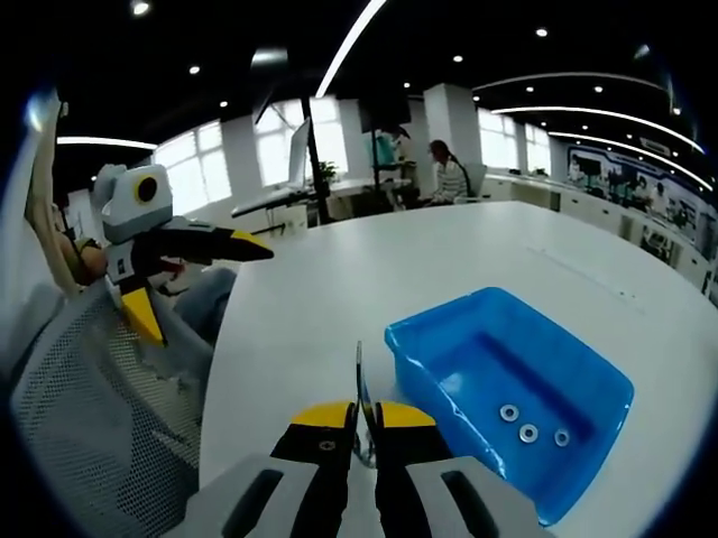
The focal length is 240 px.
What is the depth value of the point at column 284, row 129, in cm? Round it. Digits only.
338
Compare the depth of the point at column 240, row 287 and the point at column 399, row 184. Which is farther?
point at column 399, row 184
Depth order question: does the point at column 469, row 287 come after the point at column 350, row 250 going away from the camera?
No
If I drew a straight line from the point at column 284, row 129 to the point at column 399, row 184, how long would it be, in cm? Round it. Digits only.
292
